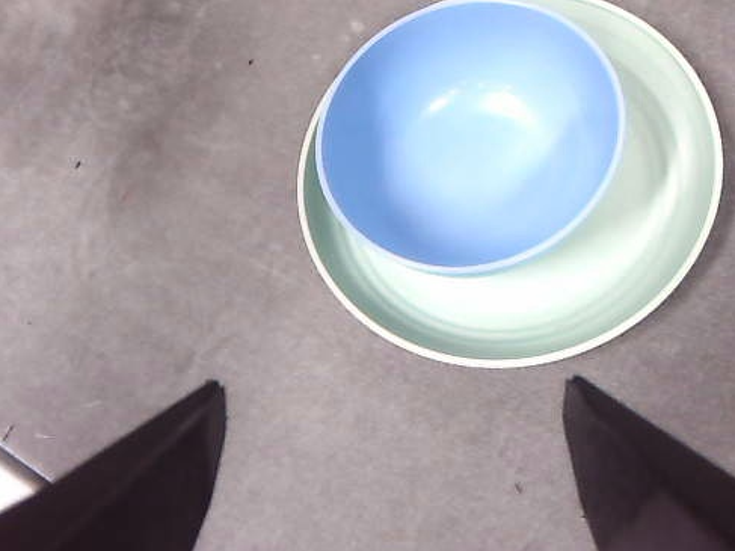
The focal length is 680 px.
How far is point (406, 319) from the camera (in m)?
0.335
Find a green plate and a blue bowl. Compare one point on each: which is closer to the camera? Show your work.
Green plate: pixel (560, 304), depth ≈ 32.1 cm
Blue bowl: pixel (470, 130), depth ≈ 37.1 cm
Comparison: 32.1 < 37.1
Answer: green plate
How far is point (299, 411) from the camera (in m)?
0.334
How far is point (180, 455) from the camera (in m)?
0.101
